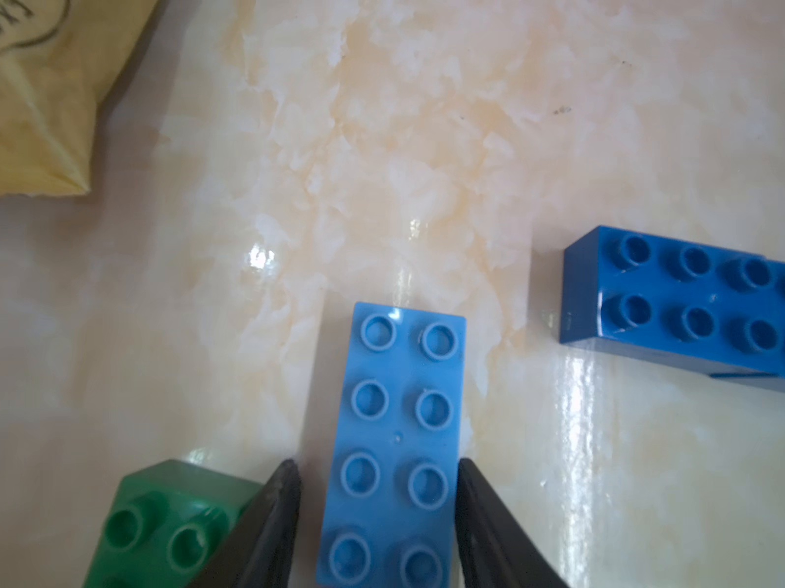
The separation between the fingertips and the green brick measures 0.052 metres.
